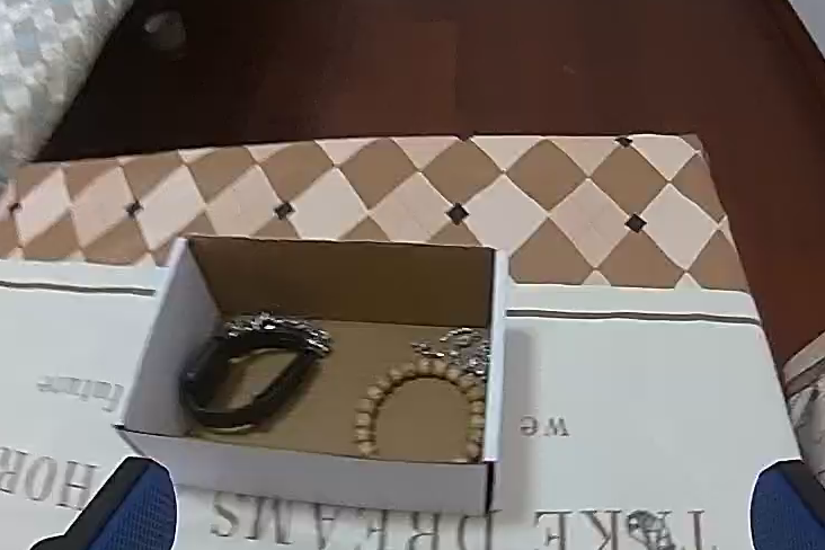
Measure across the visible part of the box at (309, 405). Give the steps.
Physical size ≈ 13.6 cm
Edges: (304, 499), (318, 241)
Apparent size = √((318 - 304)² + (499 - 241)²) = 258 px
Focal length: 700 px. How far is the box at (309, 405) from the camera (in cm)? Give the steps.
Distance from the camera = focal length · physical size / apparent size = 700 · 13.6 / 258 = 36.9 cm
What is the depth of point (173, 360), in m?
0.352
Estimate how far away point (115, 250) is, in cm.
45.2
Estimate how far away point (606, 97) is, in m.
1.260
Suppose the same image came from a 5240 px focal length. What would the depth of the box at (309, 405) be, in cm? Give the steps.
Distance from the camera = focal length · physical size / apparent size = 5240 · 13.6 / 258 = 276.2 cm
